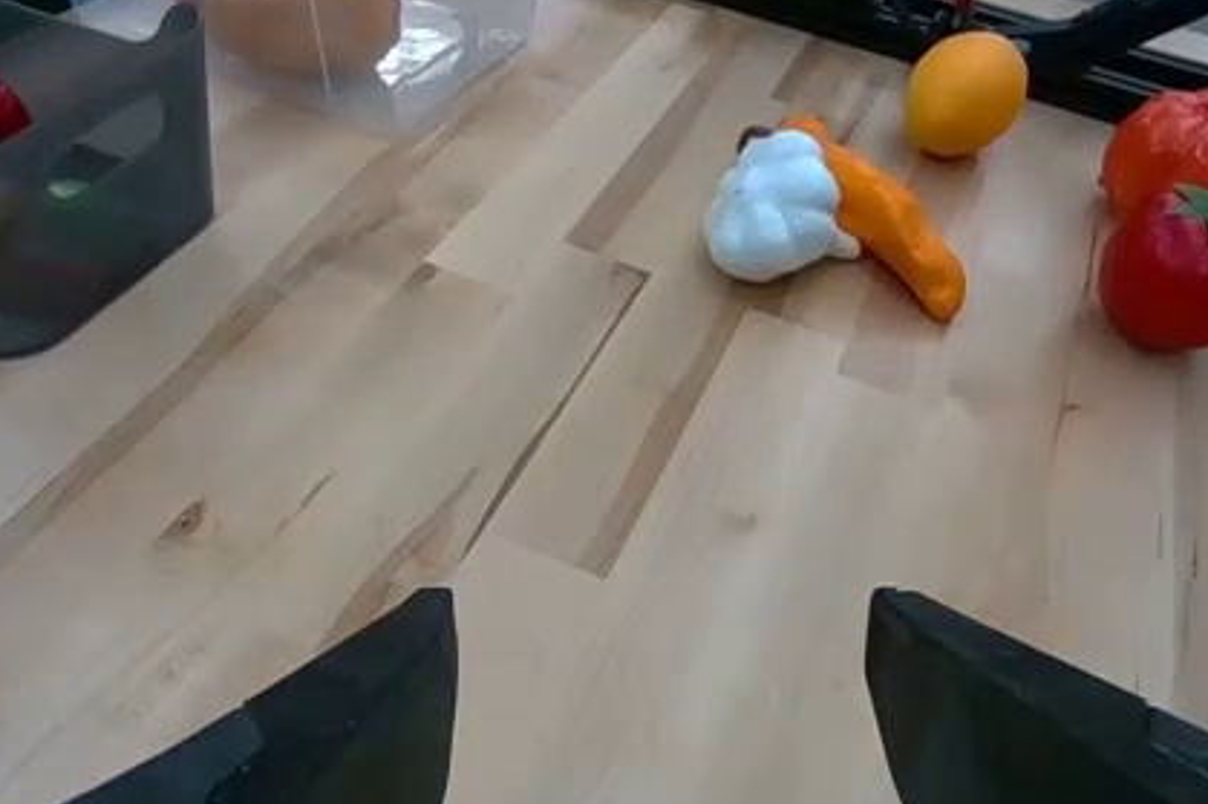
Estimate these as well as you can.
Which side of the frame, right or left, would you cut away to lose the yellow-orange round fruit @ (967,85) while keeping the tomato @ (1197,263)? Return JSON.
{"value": "left"}
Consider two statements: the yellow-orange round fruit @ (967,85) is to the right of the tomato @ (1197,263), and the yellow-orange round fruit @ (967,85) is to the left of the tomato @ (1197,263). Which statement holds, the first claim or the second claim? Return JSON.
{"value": "the second claim"}
